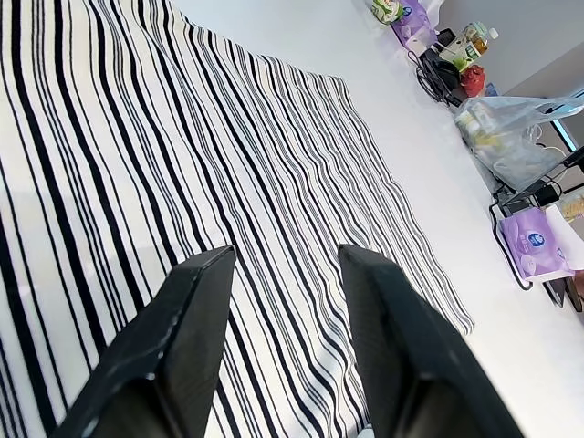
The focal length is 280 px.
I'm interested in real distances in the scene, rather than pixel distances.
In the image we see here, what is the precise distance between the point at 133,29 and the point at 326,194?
19.0cm

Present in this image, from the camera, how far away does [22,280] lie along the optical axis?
108mm

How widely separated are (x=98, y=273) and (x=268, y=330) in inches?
3.67

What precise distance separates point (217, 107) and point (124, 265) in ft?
0.476

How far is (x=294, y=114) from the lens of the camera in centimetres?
27.9

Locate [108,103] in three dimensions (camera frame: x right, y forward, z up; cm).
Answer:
(-10.7, 16.2, 7.7)

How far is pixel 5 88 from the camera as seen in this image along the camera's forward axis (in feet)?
0.431

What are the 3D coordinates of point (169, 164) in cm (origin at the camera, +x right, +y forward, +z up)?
(-7.4, 17.0, 4.3)

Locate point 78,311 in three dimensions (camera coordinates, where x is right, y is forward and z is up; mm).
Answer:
(-88, 115, -32)

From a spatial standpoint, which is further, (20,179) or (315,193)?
(315,193)

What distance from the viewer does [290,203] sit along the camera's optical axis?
22.4 cm

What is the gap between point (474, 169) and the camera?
0.619m

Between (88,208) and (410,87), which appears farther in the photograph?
(410,87)

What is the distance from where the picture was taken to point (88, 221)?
13.1 cm

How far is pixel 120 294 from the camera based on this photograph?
127 millimetres

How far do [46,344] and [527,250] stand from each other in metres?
0.651

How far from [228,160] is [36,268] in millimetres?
127

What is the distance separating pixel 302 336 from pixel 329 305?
0.035 m

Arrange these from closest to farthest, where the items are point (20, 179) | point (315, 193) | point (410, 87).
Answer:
point (20, 179), point (315, 193), point (410, 87)

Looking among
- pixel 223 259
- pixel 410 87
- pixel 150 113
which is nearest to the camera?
pixel 223 259

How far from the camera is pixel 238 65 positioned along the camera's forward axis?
25.6cm

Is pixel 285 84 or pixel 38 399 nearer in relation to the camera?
pixel 38 399

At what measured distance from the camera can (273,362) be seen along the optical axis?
15.9 cm
